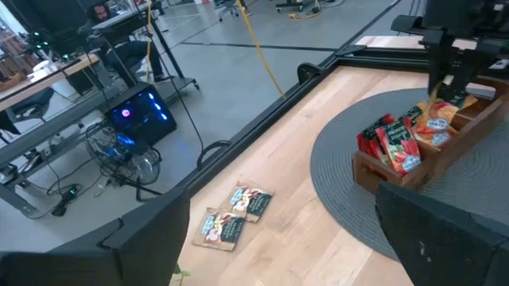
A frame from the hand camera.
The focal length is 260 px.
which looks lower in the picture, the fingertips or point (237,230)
point (237,230)
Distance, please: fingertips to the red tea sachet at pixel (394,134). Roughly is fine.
11 inches
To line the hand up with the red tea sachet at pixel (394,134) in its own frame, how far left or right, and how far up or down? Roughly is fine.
7 inches right, 2 inches down
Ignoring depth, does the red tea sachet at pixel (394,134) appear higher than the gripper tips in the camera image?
yes
